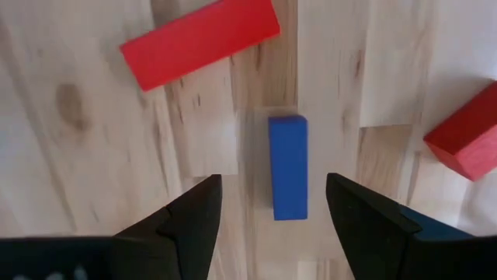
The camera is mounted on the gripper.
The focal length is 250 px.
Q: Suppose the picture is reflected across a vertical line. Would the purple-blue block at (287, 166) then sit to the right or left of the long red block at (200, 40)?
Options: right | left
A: left
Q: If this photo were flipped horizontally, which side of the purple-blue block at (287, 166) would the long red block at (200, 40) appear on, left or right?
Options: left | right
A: right
